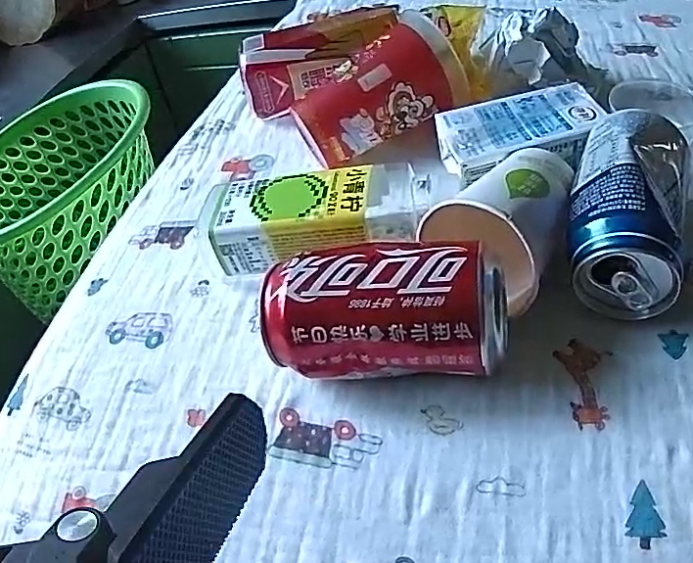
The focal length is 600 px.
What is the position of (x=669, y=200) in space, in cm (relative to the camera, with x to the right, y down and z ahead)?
(15.7, -3.9, 26.3)

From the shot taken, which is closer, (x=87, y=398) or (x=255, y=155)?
(x=87, y=398)

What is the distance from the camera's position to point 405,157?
0.436 meters

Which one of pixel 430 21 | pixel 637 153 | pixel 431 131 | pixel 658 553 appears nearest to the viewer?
pixel 658 553

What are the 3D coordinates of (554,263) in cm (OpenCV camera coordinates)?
(11.8, -0.9, 32.9)

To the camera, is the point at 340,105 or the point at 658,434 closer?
the point at 658,434

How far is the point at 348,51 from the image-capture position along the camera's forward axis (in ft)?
1.559

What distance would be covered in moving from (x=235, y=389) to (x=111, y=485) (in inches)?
3.66

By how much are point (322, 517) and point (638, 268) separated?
0.626 feet

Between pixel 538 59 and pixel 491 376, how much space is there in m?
0.240

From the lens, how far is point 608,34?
50.8 cm

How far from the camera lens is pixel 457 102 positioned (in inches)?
16.56

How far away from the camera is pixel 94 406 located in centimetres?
34.4

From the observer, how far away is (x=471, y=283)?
0.256 meters

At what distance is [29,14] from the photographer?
923 mm

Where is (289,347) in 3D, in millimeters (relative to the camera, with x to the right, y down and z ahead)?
(-27, 31, 282)

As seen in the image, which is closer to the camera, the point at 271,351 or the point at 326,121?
the point at 271,351

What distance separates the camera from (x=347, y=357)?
279mm

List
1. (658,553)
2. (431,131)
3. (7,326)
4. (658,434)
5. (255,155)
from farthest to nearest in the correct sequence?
1. (7,326)
2. (255,155)
3. (431,131)
4. (658,434)
5. (658,553)

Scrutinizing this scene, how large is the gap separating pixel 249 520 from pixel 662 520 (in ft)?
0.620

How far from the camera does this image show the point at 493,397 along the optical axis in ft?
0.940

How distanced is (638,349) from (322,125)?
25.2 centimetres

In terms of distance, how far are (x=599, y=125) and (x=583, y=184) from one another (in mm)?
54
